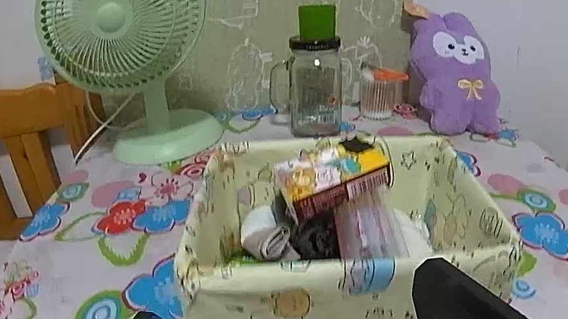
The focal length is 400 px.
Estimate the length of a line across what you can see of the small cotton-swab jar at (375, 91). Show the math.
True size ≈ 6.6 cm
Endpoints: (360, 88), (399, 98)
Size in pixels = √((399 - 360)² + (98 - 88)²) = 40 px
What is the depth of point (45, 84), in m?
0.553
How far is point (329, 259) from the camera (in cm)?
28.3
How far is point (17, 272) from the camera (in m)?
0.315
